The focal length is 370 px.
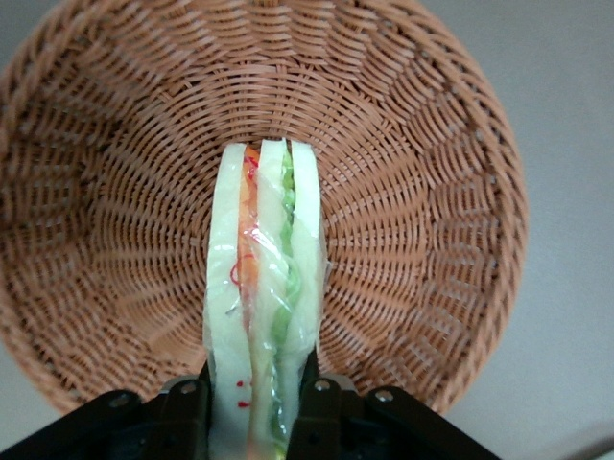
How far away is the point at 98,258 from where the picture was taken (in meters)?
0.240

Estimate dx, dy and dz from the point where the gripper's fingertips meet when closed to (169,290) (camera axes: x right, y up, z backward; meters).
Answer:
(-0.078, 0.016, -0.076)

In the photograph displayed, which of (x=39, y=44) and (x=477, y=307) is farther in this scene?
(x=477, y=307)

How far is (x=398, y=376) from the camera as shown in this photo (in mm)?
237

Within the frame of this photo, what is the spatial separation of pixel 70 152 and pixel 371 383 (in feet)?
0.763

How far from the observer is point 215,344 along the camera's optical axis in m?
0.129

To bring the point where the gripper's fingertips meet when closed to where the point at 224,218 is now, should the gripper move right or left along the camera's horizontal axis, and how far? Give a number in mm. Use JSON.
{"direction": "left", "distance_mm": 19}

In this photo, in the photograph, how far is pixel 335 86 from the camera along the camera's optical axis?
0.219 m

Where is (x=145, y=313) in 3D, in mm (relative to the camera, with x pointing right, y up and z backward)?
(-109, -52, -245)

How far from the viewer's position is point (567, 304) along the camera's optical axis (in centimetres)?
26.2

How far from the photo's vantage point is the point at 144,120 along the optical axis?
0.221 m

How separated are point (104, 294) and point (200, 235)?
79 millimetres

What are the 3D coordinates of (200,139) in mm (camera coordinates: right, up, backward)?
(-66, 58, -224)

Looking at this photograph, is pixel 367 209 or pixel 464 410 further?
pixel 464 410

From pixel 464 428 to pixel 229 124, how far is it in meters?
0.280

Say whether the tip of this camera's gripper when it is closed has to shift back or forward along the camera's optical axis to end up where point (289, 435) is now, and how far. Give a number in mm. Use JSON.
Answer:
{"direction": "back", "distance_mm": 35}

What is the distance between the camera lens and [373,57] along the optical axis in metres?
0.198

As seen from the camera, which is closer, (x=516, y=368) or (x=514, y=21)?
(x=514, y=21)

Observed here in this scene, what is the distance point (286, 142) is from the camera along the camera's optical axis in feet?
0.542

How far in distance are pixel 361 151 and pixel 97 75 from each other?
15.0cm

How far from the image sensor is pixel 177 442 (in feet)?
0.279

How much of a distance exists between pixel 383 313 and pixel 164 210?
0.510 feet

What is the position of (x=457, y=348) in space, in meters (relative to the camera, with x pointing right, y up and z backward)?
(0.086, -0.066, -0.217)

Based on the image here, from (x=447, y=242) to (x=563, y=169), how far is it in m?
0.095

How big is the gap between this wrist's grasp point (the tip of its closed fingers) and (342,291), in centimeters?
8.6

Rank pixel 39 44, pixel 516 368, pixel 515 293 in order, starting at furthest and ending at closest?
pixel 516 368 > pixel 515 293 > pixel 39 44

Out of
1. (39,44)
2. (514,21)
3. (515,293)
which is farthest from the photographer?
(514,21)
